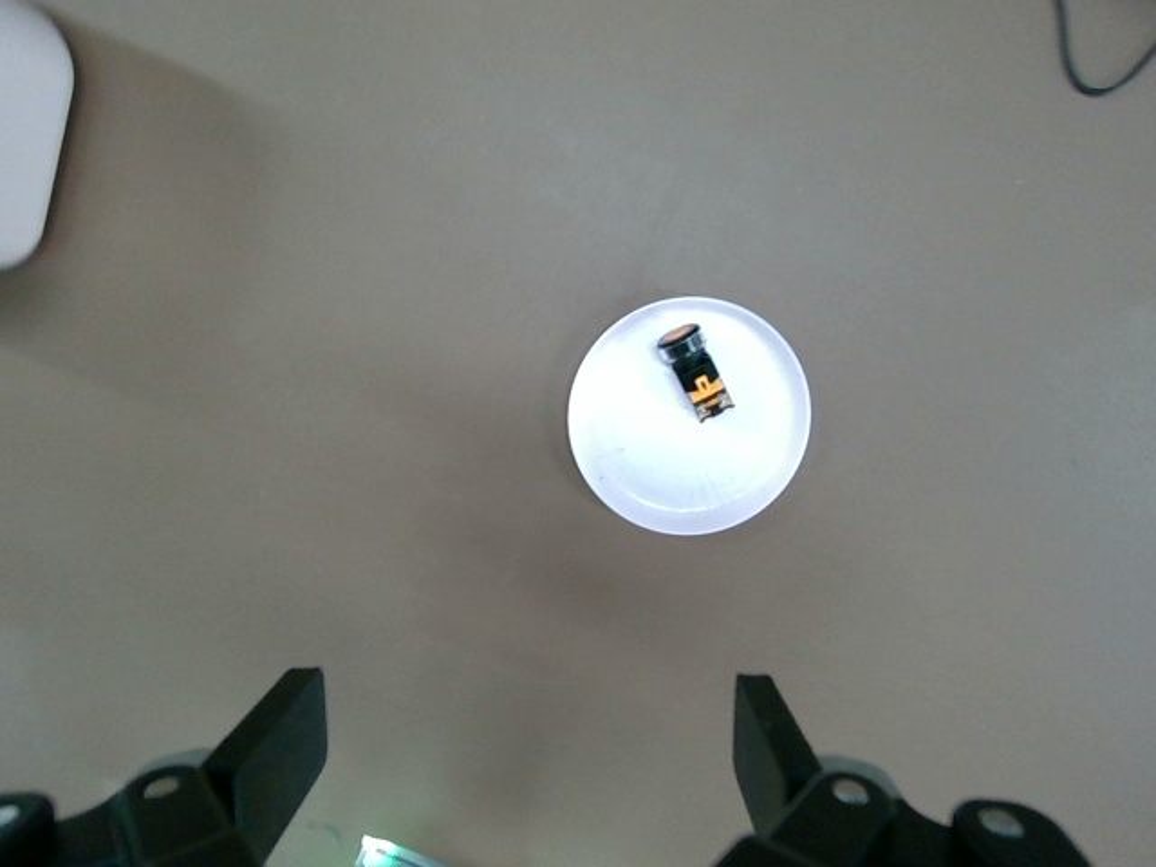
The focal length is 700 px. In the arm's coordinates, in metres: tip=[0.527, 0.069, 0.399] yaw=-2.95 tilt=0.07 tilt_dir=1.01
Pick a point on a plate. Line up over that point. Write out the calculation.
Plate: pixel (680, 474)
Spot straight below the gripper: (588, 427)
Offset right in the image ≈ 0.072 m
Offset up in the image ≈ -0.038 m
Image right, in the arm's axes = (cos(yaw), sin(yaw)) = (cos(-2.95), sin(-2.95)) = (-0.982, -0.190)
Image up, in the arm's axes = (-sin(yaw), cos(yaw)) = (0.190, -0.982)
Move = offset right × image right + offset up × image up = 0.072 × (-0.982, -0.190) + (-0.038) × (0.190, -0.982) = (-0.078, 0.024) m
New position = tip + move = (0.527, 0.069) + (-0.078, 0.024) = (0.449, 0.093) m
Length of the move = √((-0.078)² + 0.024²) = 0.082 m
Lined up before moving (within 0.02 m)? 0.082 ≥ 0.02, so no
